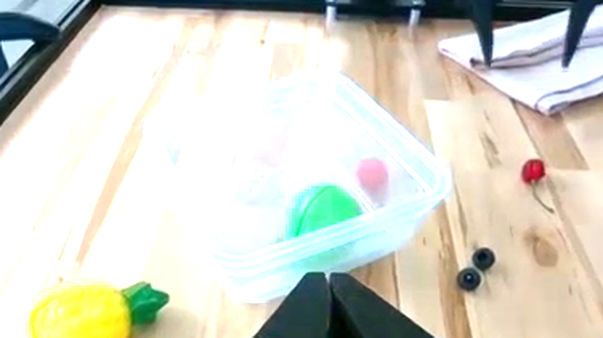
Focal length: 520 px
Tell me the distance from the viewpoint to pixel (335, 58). About 605 mm from the camera.
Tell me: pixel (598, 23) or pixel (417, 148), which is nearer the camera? Pixel (417, 148) is closer.
